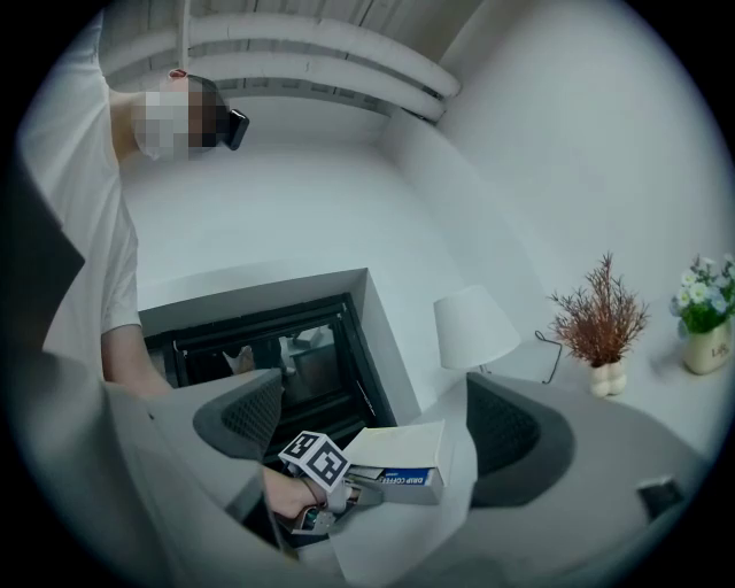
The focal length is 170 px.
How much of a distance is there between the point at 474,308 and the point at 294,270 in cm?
57.1

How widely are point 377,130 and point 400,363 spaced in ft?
5.64

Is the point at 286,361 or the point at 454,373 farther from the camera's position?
the point at 286,361

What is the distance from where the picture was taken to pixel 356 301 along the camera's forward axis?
2.912 ft

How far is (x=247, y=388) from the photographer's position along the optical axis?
0.06 metres

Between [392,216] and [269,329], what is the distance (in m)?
0.86

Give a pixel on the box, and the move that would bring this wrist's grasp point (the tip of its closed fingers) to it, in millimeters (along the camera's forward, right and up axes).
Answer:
[403,448], offset (200, 86, -304)

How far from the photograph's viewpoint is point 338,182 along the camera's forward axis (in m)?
0.88

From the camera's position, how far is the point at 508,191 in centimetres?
72.2

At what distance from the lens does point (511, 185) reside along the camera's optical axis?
0.69 meters

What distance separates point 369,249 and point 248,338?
68.8cm

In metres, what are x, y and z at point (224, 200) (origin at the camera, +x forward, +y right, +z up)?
(0.579, -0.635, 0.399)

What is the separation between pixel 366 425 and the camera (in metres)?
0.96

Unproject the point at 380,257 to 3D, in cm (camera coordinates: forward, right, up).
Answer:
(76.2, 5.4, 14.8)

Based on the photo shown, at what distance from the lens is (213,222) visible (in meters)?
0.53

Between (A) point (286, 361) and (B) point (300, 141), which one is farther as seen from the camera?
(A) point (286, 361)

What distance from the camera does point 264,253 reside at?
0.57m

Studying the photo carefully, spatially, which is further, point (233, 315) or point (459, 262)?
point (459, 262)
